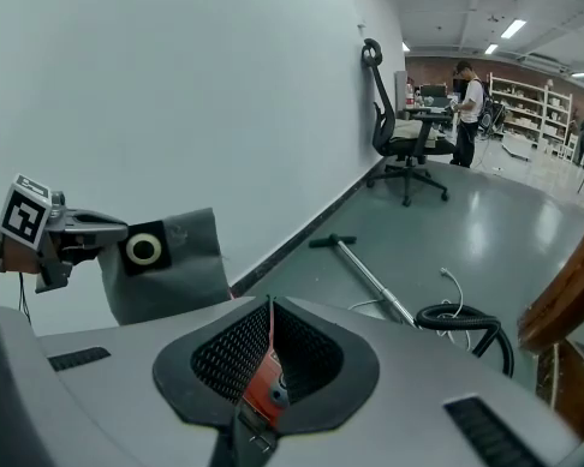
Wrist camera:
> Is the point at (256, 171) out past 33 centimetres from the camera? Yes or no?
Yes.
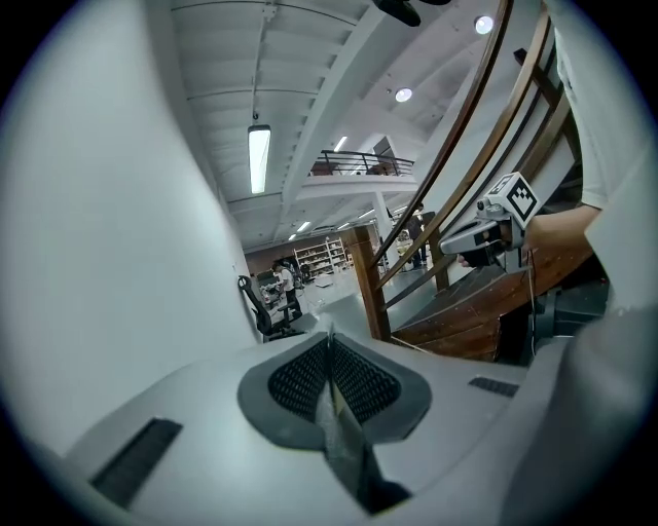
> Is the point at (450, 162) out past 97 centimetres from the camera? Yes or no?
Yes.
